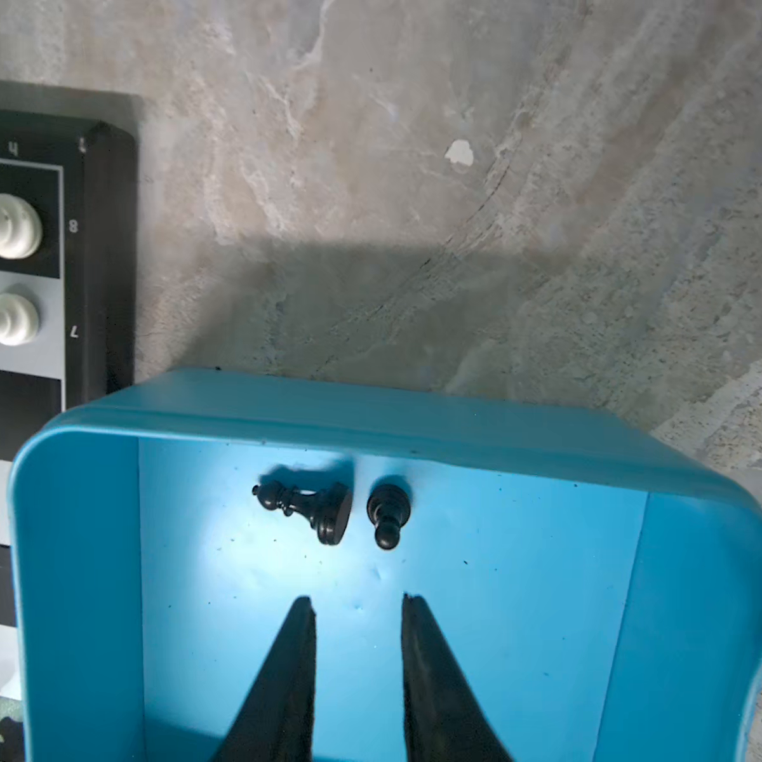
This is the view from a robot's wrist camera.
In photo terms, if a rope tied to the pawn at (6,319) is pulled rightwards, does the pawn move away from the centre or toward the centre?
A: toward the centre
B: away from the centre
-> A
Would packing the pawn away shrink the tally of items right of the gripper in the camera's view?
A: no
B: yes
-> A
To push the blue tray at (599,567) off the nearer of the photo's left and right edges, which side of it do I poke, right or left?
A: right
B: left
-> B
